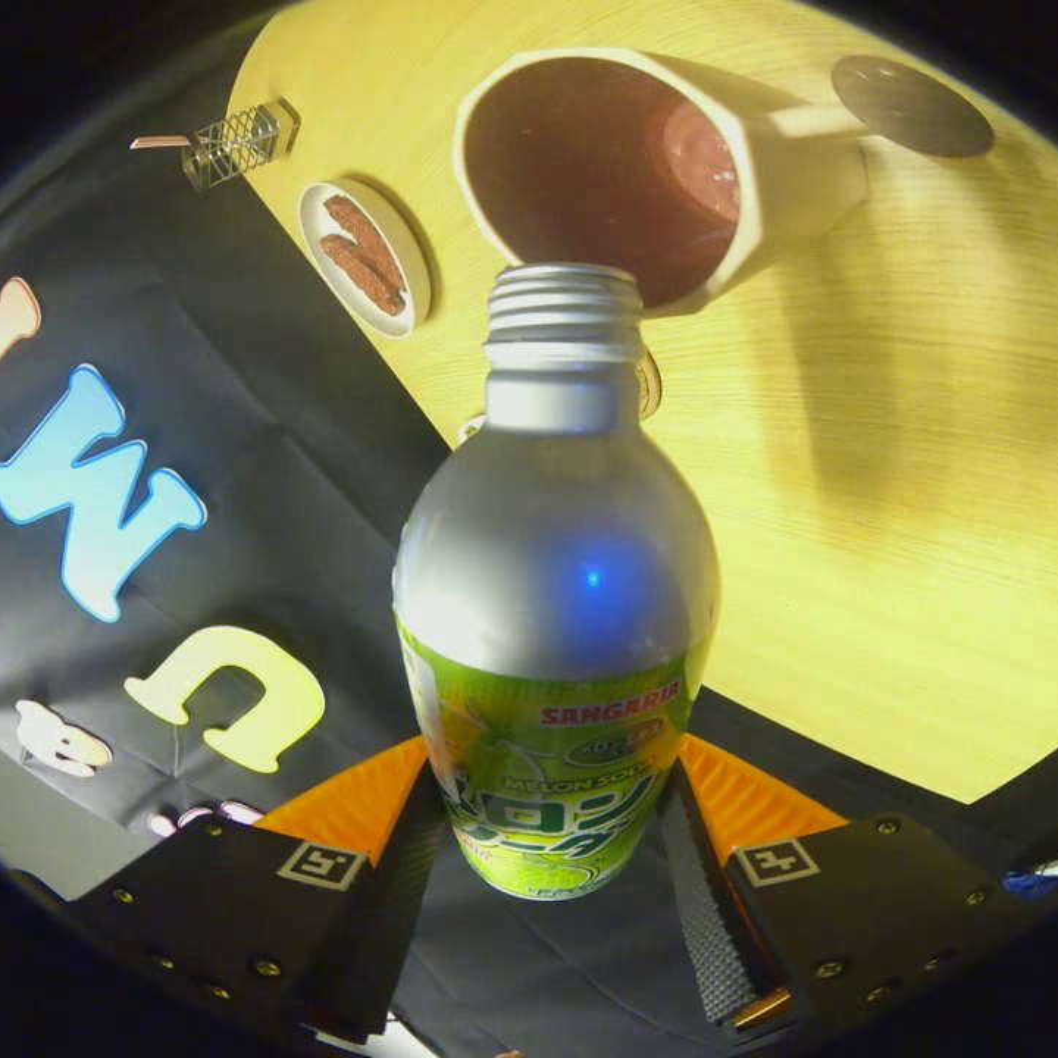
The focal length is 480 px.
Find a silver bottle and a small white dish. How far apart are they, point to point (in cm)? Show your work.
Silver bottle: at (556, 563), depth ~ 7.2 cm
Small white dish: at (313, 218), depth ~ 29.5 cm
Difference across the image ~ 41.3 cm
Depth difference = 29.5 - 7.2 = 22.3 cm
Distance = sqrt(difference across the image**2 + depth difference**2) = sqrt(41.3**2 + 22.3**2) = 46.9 cm
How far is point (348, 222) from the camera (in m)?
0.276
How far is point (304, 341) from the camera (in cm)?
54.9
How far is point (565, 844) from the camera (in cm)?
10.3
